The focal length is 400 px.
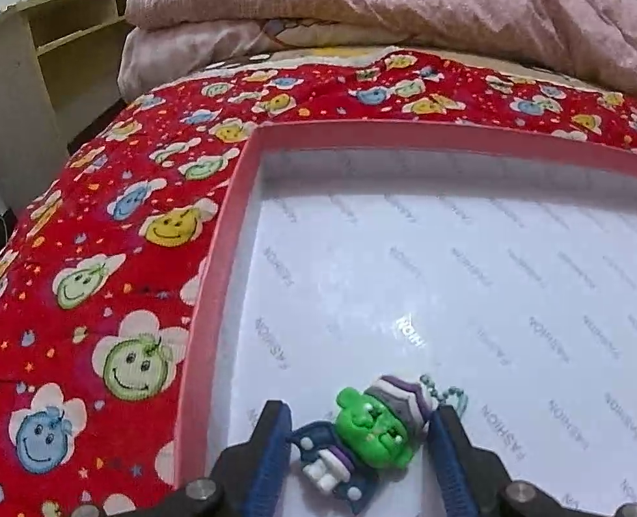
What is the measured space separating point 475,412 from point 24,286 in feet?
0.725

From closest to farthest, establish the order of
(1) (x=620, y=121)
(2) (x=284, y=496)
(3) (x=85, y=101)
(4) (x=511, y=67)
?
(2) (x=284, y=496) < (1) (x=620, y=121) < (4) (x=511, y=67) < (3) (x=85, y=101)

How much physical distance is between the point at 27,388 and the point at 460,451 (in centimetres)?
16.9

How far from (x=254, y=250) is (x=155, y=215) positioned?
0.065 m

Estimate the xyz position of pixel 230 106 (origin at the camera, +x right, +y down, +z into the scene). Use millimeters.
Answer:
(-81, -138, 337)

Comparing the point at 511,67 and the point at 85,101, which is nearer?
the point at 511,67

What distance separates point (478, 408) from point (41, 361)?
0.586 ft

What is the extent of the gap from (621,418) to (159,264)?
7.96 inches

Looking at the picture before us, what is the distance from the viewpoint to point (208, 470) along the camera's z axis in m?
0.103

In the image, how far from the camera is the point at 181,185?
22.8cm

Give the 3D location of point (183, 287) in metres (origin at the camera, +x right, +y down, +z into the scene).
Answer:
(-0.057, 0.011, 0.162)

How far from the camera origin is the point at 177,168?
248 millimetres

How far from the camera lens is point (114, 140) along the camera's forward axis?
33.7cm

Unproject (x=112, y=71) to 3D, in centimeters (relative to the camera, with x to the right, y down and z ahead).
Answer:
(-99.8, -92.7, 158.9)

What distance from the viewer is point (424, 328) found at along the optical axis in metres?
0.142

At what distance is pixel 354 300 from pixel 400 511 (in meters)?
0.079

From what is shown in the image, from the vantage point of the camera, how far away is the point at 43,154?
100.0 cm

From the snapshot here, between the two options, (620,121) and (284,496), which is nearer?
(284,496)

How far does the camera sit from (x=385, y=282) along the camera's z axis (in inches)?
6.17

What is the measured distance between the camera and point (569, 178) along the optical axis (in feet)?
0.579

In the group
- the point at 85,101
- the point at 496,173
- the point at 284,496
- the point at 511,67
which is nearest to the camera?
the point at 284,496

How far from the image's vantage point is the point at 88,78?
4.529 feet

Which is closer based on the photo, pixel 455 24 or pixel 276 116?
pixel 276 116
